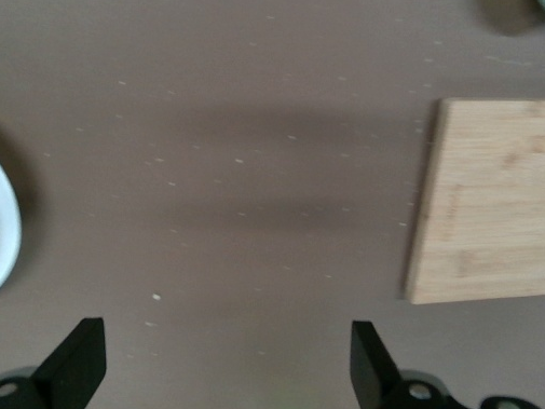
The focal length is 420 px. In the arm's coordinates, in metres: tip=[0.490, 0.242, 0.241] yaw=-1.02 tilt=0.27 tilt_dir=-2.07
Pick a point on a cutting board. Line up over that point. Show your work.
Cutting board: at (509, 222)
Where the gripper would land: (209, 153)
Offset right in the picture ≈ 0.324 m
Offset up in the picture ≈ -0.093 m
Picture right, in the arm's axes = (cos(yaw), sin(yaw)) = (cos(-1.02), sin(-1.02)) = (0.523, -0.852)
Picture up, in the arm's axes = (-sin(yaw), cos(yaw)) = (0.852, 0.523)
Move = offset right × picture right + offset up × picture up = 0.324 × (0.523, -0.852) + (-0.093) × (0.852, 0.523) = (0.090, -0.325) m
New position = tip + move = (0.490, 0.242) + (0.090, -0.325) = (0.580, -0.083) m
Length of the move = √(0.090² + (-0.325)²) = 0.337 m
Lined up before the move (within 0.02 m)? 0.337 ≥ 0.02, so no
